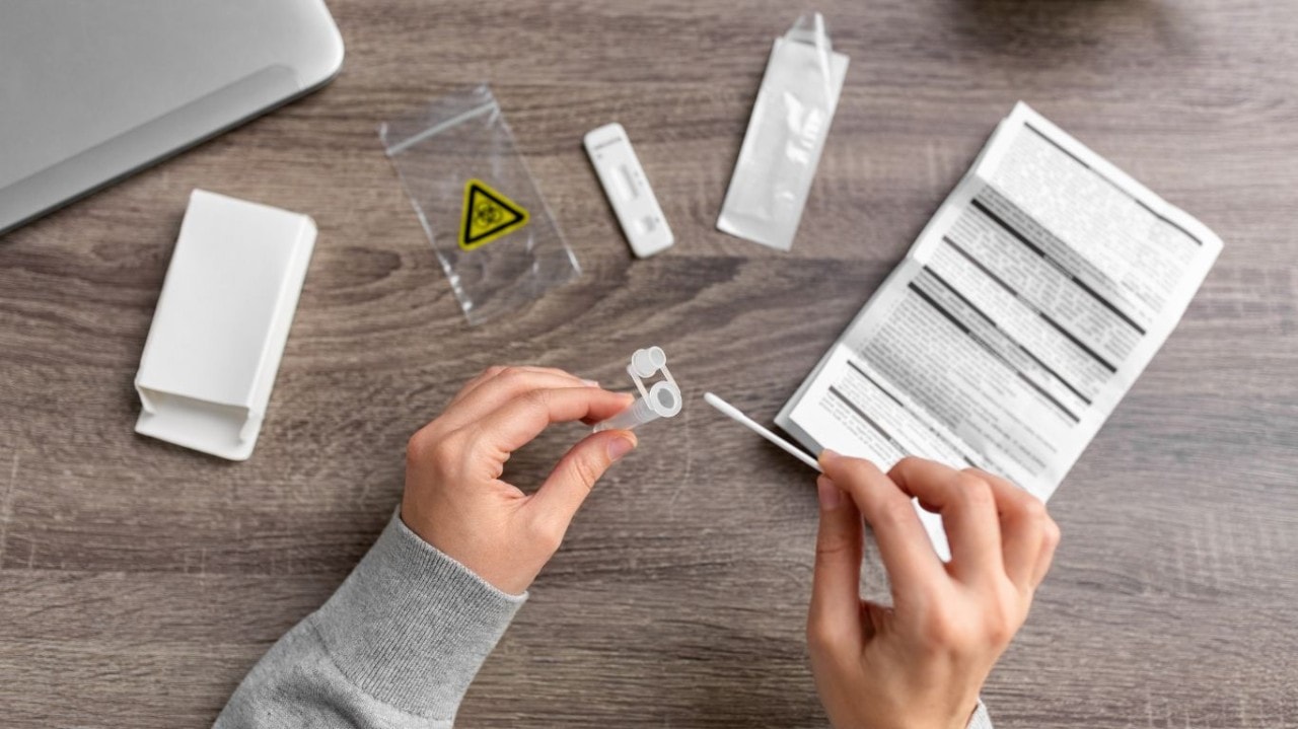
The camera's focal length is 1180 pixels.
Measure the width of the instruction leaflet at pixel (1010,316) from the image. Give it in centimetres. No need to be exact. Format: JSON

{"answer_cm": 14}

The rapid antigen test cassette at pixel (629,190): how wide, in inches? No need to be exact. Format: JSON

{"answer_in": 1}

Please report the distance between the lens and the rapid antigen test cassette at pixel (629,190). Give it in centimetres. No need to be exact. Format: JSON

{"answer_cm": 62}

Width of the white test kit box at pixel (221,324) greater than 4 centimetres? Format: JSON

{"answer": true}

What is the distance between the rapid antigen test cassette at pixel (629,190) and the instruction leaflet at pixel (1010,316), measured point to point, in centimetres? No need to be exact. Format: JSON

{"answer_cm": 21}

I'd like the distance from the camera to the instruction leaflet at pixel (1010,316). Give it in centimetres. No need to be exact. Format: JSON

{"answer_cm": 61}

